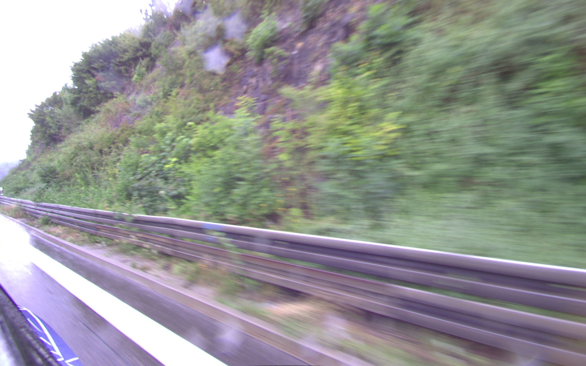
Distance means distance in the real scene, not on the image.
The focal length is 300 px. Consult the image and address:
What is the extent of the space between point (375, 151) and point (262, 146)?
10.1 ft

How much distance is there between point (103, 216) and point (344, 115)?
6.37 meters

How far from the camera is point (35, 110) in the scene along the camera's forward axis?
53.6 m

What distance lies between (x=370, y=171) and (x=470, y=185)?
1.49 metres

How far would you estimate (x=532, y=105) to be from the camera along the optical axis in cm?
453

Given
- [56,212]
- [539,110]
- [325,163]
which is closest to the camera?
[539,110]

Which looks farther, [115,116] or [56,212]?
[115,116]

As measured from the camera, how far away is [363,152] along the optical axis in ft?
16.7

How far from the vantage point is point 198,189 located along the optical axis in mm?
7984

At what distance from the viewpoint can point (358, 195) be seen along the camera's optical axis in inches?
192

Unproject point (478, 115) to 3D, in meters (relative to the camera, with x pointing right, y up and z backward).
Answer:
(3.08, 1.05, -4.95)

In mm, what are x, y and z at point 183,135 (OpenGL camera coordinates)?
(-4081, 1773, -11875)

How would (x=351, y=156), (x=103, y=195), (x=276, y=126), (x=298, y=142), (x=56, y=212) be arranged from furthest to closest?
(x=103, y=195)
(x=56, y=212)
(x=276, y=126)
(x=298, y=142)
(x=351, y=156)

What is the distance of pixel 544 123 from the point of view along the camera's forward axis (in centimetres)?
427

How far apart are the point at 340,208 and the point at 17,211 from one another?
709 inches

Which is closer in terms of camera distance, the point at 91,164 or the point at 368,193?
the point at 368,193

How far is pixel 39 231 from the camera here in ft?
32.3

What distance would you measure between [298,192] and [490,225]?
3.69 m

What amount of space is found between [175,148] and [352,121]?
797 centimetres

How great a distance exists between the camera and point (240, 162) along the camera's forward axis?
7.62 m

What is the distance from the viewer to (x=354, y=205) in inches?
195

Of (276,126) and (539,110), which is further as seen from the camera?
(276,126)

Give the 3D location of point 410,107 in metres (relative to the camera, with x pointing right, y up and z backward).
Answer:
(2.30, 1.36, -5.73)
